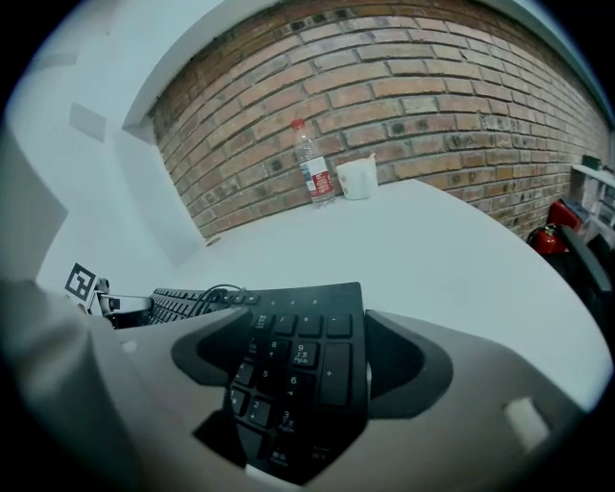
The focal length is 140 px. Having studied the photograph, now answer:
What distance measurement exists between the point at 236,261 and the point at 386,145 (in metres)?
0.473

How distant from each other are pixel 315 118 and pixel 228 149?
11.62 inches

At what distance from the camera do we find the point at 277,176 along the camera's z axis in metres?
0.427

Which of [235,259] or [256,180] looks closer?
[235,259]

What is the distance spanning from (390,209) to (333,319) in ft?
0.792

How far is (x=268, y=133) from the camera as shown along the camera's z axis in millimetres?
361

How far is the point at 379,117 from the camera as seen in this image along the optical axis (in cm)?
28.9

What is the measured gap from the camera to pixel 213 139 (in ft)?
1.271

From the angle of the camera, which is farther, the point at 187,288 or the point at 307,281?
the point at 187,288

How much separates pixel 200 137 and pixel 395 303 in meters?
0.682

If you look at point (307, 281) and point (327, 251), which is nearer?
point (307, 281)

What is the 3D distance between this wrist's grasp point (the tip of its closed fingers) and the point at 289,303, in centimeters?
1.2

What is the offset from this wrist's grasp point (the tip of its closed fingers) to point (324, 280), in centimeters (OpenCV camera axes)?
(2.7, -1.0, 5.5)

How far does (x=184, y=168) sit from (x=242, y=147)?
0.996ft

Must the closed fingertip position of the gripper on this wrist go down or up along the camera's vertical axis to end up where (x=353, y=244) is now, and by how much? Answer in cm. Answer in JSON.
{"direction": "up", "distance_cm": 4.9}

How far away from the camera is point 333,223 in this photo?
276 millimetres

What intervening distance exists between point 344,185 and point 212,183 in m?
0.474

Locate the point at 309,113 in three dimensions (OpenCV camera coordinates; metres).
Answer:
(0.009, -0.345, 0.318)

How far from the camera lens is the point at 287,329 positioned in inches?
3.31

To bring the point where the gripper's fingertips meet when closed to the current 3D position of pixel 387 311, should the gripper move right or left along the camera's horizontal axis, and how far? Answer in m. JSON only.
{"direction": "right", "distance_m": 0.073}

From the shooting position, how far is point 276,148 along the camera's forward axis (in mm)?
382

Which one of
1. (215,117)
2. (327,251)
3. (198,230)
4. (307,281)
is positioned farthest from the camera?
(198,230)

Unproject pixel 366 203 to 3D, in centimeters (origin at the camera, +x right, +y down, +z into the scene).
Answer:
(13.4, -8.6, 30.6)

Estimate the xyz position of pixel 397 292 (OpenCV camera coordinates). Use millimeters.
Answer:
(80, 45, 113)

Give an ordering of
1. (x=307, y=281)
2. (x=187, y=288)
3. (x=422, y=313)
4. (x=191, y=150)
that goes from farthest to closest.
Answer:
(x=191, y=150) → (x=187, y=288) → (x=307, y=281) → (x=422, y=313)

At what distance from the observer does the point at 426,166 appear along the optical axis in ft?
1.057

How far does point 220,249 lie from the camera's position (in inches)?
15.50
